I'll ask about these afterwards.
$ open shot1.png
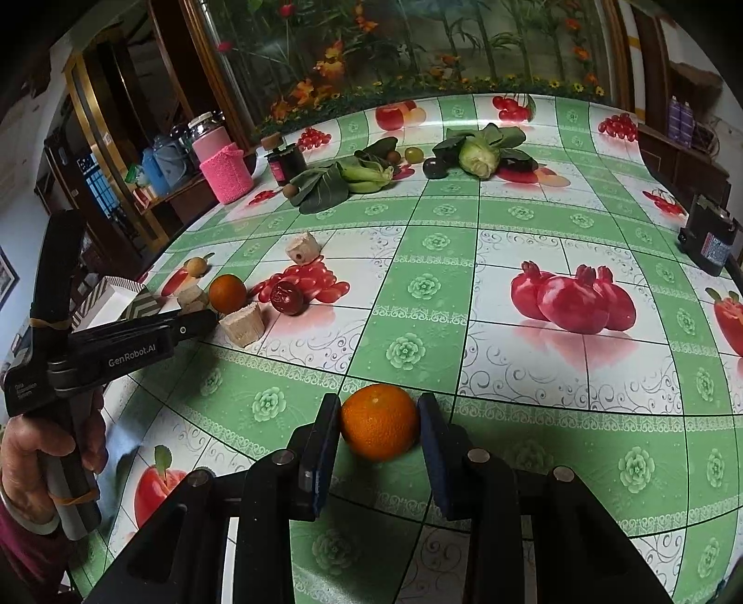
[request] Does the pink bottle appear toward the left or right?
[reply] left
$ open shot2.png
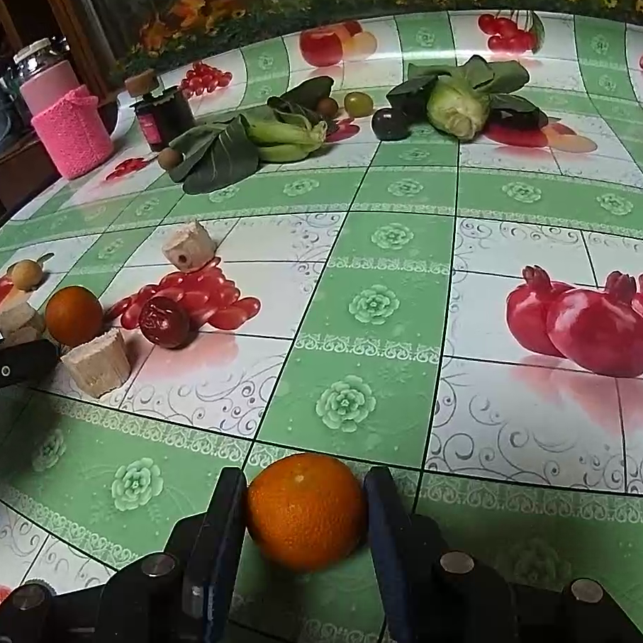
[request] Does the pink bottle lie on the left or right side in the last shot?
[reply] left
